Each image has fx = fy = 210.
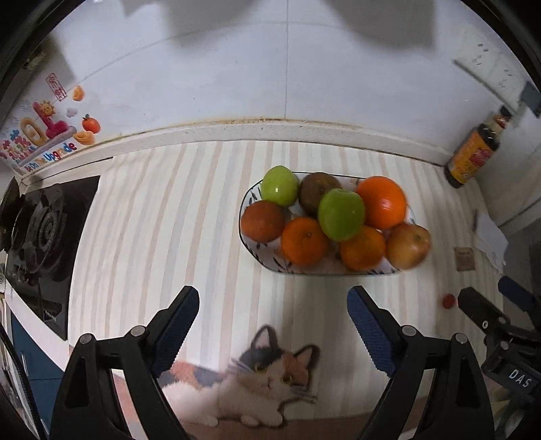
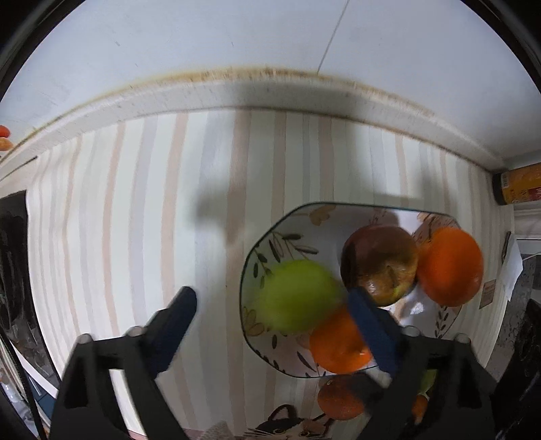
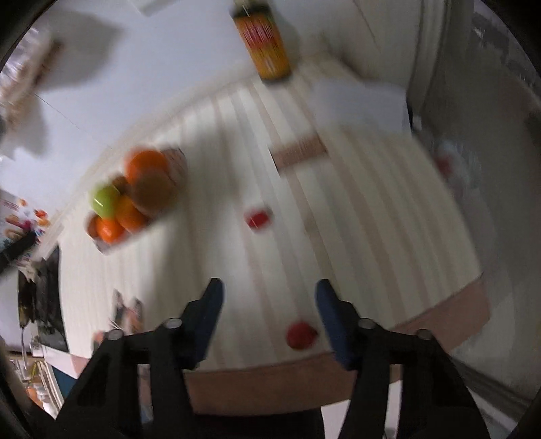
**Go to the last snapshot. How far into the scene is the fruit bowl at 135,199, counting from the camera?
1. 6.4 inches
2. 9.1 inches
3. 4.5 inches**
2. 9.1 inches

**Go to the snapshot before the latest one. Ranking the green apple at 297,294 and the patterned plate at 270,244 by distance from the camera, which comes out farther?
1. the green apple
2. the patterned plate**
2. the patterned plate

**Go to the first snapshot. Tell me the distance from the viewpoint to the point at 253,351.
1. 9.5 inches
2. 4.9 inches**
1. 9.5 inches

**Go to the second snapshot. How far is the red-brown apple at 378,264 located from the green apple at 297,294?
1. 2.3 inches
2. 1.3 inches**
1. 2.3 inches

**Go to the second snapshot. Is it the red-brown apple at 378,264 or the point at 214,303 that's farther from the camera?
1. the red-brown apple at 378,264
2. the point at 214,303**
2. the point at 214,303

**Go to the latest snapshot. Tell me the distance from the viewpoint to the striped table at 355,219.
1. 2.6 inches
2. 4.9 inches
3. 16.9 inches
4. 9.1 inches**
4. 9.1 inches

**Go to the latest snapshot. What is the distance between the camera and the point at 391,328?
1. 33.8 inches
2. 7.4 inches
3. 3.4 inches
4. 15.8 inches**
2. 7.4 inches

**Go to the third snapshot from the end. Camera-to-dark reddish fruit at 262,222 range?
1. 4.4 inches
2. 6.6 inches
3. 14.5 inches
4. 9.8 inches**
4. 9.8 inches

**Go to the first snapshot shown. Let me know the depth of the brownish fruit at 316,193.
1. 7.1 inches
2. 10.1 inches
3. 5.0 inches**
2. 10.1 inches

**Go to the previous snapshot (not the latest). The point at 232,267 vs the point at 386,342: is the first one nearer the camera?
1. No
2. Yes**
1. No

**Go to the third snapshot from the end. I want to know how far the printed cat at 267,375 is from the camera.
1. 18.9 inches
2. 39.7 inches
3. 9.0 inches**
3. 9.0 inches

